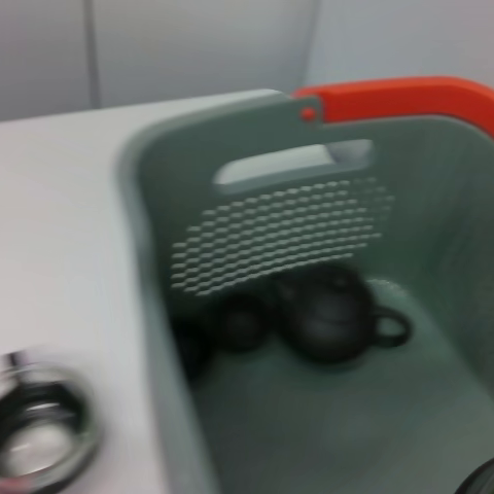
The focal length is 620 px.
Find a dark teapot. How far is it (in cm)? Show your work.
Pixel: (329, 313)
Opposite edges: (330, 264), (353, 358)
Size in pixels = √((353 − 330)² + (358 − 264)²) = 97 px
Actual size ≈ 7.3 cm
Distance from the camera = focal length × actual size / size in pixels = 620 × 7.3 / 97 = 46.7 cm
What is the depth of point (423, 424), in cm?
46.2
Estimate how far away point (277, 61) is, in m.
0.759
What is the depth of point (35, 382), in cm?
40.3
